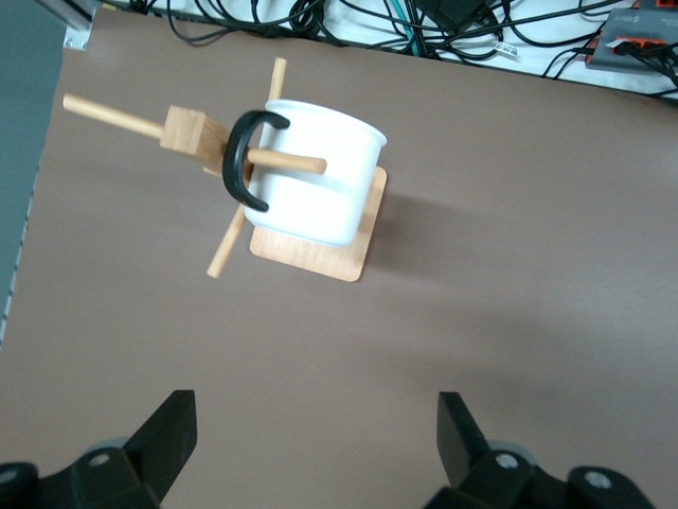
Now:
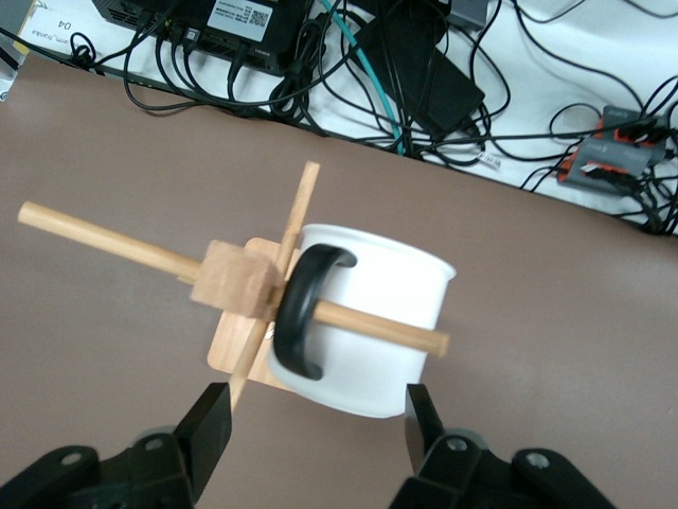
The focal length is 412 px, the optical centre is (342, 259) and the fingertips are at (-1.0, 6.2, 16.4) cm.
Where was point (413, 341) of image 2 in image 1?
[302, 166]
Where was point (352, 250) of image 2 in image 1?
[285, 115]
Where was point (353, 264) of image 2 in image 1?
[286, 126]
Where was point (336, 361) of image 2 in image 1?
[279, 199]
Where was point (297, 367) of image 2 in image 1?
[244, 200]
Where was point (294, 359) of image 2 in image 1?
[238, 193]
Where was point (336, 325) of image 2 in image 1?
[260, 163]
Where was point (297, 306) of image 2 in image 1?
[233, 153]
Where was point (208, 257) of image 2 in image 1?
[168, 117]
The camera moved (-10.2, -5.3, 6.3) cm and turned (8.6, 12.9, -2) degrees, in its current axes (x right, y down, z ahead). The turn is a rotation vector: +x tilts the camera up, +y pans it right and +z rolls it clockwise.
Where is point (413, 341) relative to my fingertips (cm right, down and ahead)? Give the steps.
Match in image 1: (302, 166)
Lens distortion: small
With the camera's turn undone = (302, 166) rotated by (-8.6, -12.9, 2) degrees = (209, 224)
Parallax in x = 209 - 413 = -204 px
Pixels from centre = 209 - 342 = -133 px
Depth = (focal length * move right - pixels from centre * move ahead) / parallax = (412 * (-10.2) - (-133) * 6.3) / (-204) = (-4202.4 - (-837.9)) / (-204) = -3364.5 / (-204) = 16.5 cm
Right of the camera = (x - centre x) * depth / focal length = (413 - 342) * 16.5 / 412 = 2.8 cm
Down from the camera = (y - centre y) * depth / focal length = (341 - 259) * 16.5 / 412 = 3.3 cm
Offset = (right, down, depth) - fingertips = (2.8, 3.3, 16.5) - (-1.0, 6.2, 16.4) = (3.8, -2.9, 0.1) cm
Between the fingers? no
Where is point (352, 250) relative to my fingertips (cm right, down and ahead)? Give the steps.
Match in image 1: (285, 115)
Lens distortion: small
With the camera's turn undone = (285, 115) rotated by (-8.6, -12.9, 2) degrees = (194, 172)
Parallax in x = 194 - 352 = -158 px
Pixels from centre = 194 - 342 = -148 px
Depth = (focal length * move right - pixels from centre * move ahead) / parallax = (412 * (-10.2) - (-148) * 6.3) / (-158) = (-4202.4 - (-932.4)) / (-158) = -3270 / (-158) = 20.7 cm
Right of the camera = (x - centre x) * depth / focal length = (352 - 342) * 20.7 / 412 = 0.5 cm
Down from the camera = (y - centre y) * depth / focal length = (250 - 259) * 20.7 / 412 = -0.5 cm
Offset = (right, down, depth) - fingertips = (0.5, -0.5, 20.7) - (-1.0, 6.2, 16.4) = (1.5, -6.7, 4.3) cm
Between the fingers? no
